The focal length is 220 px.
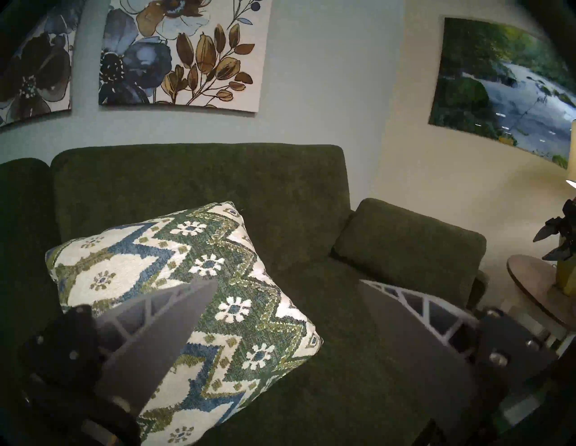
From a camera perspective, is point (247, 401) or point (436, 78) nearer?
point (247, 401)

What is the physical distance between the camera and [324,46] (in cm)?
101.5

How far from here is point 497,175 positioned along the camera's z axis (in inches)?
45.57

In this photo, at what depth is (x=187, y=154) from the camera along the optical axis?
546 mm

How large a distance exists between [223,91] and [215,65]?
98 mm

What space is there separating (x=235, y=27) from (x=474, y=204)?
5.544ft

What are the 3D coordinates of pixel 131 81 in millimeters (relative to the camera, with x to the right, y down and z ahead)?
(-505, -461, 596)

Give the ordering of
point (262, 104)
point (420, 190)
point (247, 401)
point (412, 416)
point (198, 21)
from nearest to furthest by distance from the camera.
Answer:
1. point (247, 401)
2. point (412, 416)
3. point (198, 21)
4. point (262, 104)
5. point (420, 190)

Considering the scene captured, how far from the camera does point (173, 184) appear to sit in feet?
1.670

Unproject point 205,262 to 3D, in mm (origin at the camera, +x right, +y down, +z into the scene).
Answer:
(-132, 63, 347)

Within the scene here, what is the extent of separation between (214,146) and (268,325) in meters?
0.497

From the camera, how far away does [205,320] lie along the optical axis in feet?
0.982

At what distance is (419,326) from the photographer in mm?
68

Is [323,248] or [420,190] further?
[420,190]

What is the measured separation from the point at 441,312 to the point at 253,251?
1.272ft

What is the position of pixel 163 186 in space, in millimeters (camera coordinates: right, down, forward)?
(-294, -90, 495)

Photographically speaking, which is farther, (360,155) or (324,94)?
(360,155)

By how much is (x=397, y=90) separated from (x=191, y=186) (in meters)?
1.727

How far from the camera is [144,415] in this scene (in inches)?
8.59

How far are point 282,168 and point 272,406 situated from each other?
633 mm

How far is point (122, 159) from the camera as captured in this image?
45.0cm

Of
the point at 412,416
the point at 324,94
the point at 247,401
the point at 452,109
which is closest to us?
the point at 247,401

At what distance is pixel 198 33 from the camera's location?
64.8 centimetres
